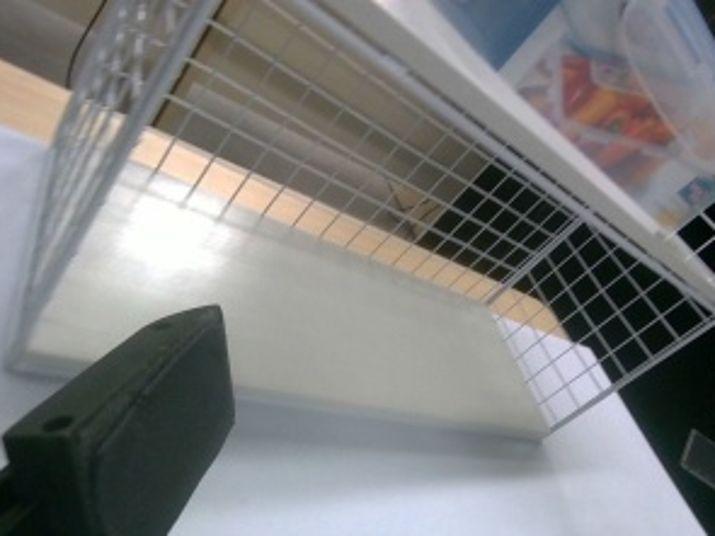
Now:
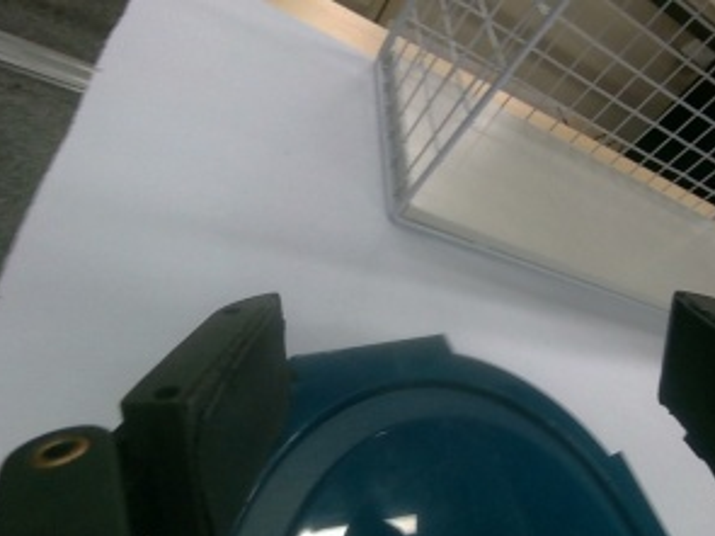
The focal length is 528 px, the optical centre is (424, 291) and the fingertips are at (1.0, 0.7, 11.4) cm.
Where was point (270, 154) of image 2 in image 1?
out of view
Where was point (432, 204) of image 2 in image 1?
[72, 341]
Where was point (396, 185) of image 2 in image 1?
[22, 317]
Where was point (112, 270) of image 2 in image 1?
out of view
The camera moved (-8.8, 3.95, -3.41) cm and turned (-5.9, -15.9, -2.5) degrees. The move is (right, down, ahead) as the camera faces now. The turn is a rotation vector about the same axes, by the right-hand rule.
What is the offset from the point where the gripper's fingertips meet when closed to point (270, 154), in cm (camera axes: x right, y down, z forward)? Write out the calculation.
Same point in image 1: out of view, so can't triangulate
Depth by eye: about 26.5 cm
Right of the camera = (x - centre x) * depth / focal length = (270 - 424) * 26.5 / 528 = -7.7 cm
Down from the camera = (y - centre y) * depth / focal length = (154 - 291) * 26.5 / 528 = -6.9 cm
Offset = (right, down, depth) - fingertips = (-7.7, -6.9, 26.5) - (1.0, 0.7, 11.4) = (-8.7, -7.6, 15.1) cm
Would closing now pinch that exact spot? no
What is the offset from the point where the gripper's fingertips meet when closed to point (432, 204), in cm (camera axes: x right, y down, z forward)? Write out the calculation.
Same point in image 1: (72, 341)
Lens distortion: small
Corrected for the turn = (72, 341) rotated by (5.9, 15.9, 2.5) degrees = (255, 273)
Shift in x = 255 - 432 = -177 px
Pixels from centre = 255 - 424 = -169 px
Depth = (focal length * move right - pixels from centre * move ahead) / shift = (528 * (-8.8) - (-169) * (-3.41)) / (-177) = (-4646.4 - 576.29) / (-177) = -5222.69 / (-177) = 29.5 cm
Right of the camera = (x - centre x) * depth / focal length = (432 - 424) * 29.5 / 528 = 0.4 cm
Down from the camera = (y - centre y) * depth / focal length = (204 - 291) * 29.5 / 528 = -4.9 cm
Offset = (right, down, depth) - fingertips = (0.4, -4.9, 29.5) - (1.0, 0.7, 11.4) = (-0.6, -5.6, 18.1) cm
Would closing now pinch that exact spot? no
